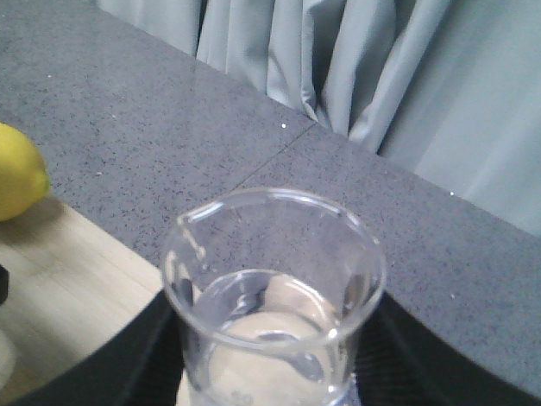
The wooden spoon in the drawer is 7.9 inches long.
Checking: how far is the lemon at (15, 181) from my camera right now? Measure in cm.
25.5 centimetres
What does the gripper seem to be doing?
Holding or grasping a clear container
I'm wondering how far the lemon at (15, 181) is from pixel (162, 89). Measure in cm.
28.2 centimetres
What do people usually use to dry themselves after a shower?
A towel
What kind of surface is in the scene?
It is a dark grey speckled surface with a pale wooden board on it.
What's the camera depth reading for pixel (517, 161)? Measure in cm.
45.0 centimetres
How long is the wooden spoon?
7.9 inches
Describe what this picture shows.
A clear, open-topped container is seen close up in front of dark gripper parts, with a pale wooden board and part of a yellow object on the left, and a light curtain behind.
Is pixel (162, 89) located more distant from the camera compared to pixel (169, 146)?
Yes
